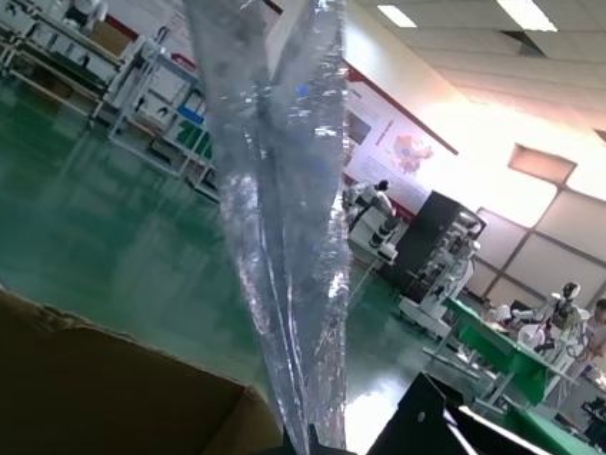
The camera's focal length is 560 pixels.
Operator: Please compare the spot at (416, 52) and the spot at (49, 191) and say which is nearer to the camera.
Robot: the spot at (49, 191)
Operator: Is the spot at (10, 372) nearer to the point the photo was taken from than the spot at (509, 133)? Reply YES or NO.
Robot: YES
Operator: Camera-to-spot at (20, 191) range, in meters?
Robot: 3.08 m
